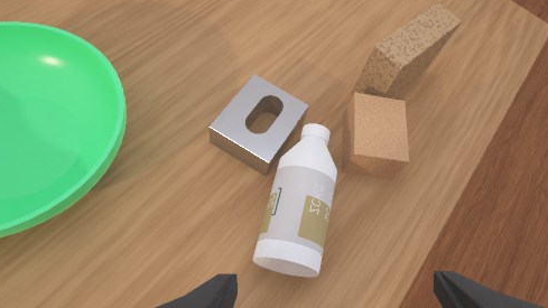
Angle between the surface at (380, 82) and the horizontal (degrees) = 90
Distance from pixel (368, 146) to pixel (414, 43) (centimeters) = 12.5
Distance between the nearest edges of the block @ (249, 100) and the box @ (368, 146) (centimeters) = 4.7
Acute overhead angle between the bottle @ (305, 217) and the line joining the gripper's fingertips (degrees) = 78
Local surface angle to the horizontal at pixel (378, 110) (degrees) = 0
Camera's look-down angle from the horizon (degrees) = 64
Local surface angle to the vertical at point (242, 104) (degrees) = 90
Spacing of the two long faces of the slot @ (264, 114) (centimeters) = 2.6
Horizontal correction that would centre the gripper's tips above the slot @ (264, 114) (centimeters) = 18.8
